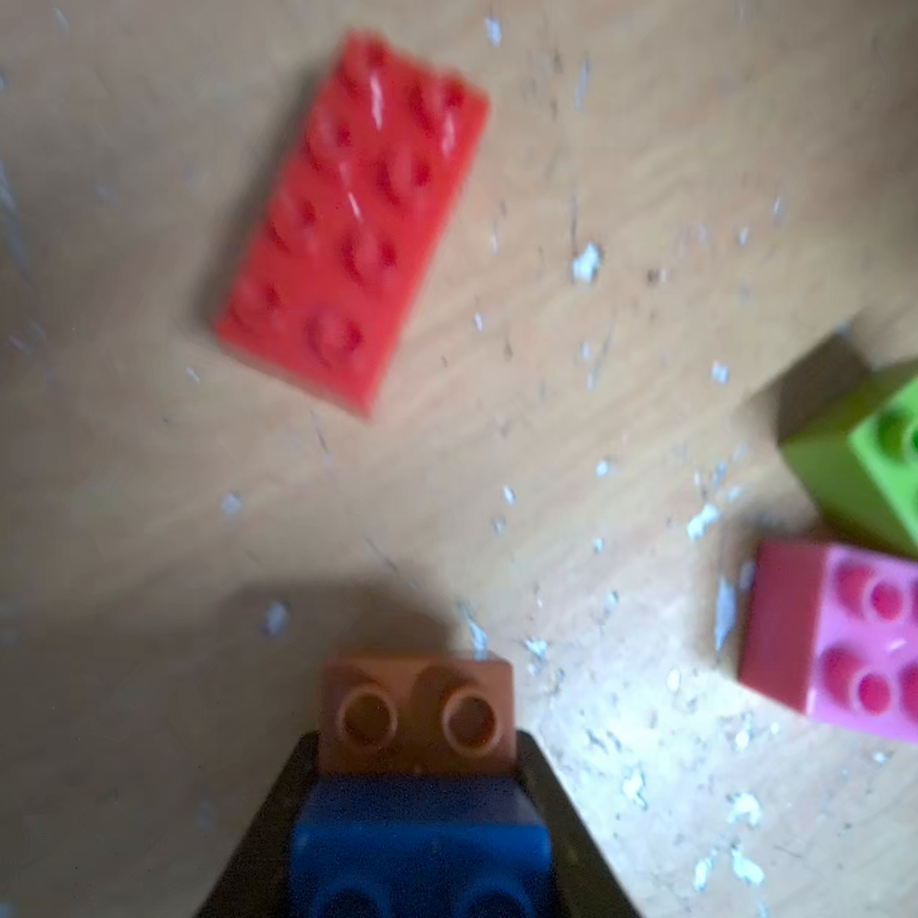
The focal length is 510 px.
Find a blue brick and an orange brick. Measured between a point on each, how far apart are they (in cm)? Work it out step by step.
Blue brick: pixel (406, 846), depth ≈ 6.4 cm
Orange brick: pixel (416, 715), depth ≈ 8.3 cm
Offset in the image plane ≈ 0.7 cm
Depth offset = 8.3 - 6.4 = 1.9 cm
Distance = √(offset in the image plane² + depth offset²) = √(0.7² + 1.9²) = 2.0 cm
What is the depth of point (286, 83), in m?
0.12
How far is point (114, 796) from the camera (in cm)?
10.7
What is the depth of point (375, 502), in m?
0.12
